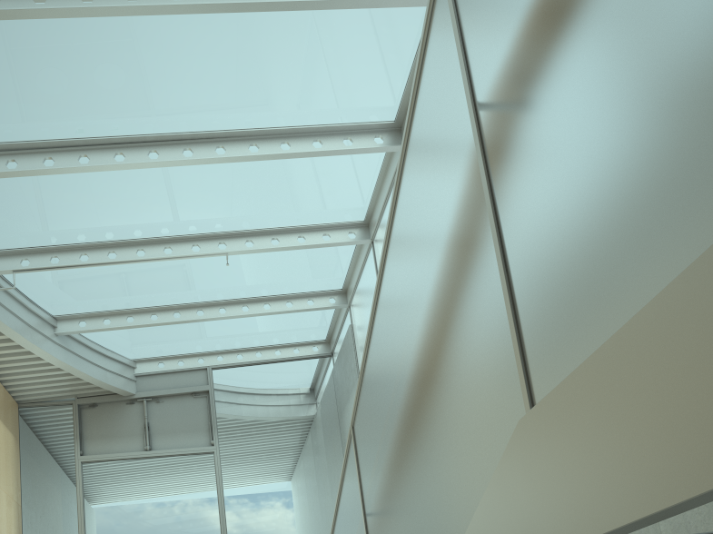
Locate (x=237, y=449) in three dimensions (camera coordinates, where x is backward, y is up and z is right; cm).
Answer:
(-1137, -266, -180)

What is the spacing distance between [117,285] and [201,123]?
3056 millimetres

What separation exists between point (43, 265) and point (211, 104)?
2828 mm

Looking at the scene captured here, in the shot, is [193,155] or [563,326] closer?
[563,326]

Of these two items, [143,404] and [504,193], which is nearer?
[504,193]

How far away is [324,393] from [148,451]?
2.83 m

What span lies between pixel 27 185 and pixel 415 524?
6.69 m

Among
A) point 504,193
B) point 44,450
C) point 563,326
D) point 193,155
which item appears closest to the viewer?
point 563,326

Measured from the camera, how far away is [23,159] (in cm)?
723

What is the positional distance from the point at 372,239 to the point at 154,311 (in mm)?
3142

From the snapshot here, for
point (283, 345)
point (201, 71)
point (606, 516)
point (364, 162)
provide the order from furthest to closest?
point (283, 345) > point (364, 162) > point (201, 71) > point (606, 516)

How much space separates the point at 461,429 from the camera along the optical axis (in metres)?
1.67

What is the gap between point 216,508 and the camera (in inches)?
427

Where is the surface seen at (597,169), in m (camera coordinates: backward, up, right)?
(-1.14, 0.13, 0.33)

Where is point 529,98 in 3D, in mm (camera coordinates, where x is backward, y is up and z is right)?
(-1365, 258, 277)

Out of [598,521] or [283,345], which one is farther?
[283,345]

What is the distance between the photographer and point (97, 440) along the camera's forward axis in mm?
11145

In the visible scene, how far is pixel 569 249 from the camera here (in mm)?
1207

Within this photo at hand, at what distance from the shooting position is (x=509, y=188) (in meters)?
1.43

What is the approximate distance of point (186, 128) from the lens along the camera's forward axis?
7.48 m

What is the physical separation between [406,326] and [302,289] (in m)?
8.65

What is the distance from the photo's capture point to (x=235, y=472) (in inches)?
440

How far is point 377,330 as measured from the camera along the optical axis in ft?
8.00
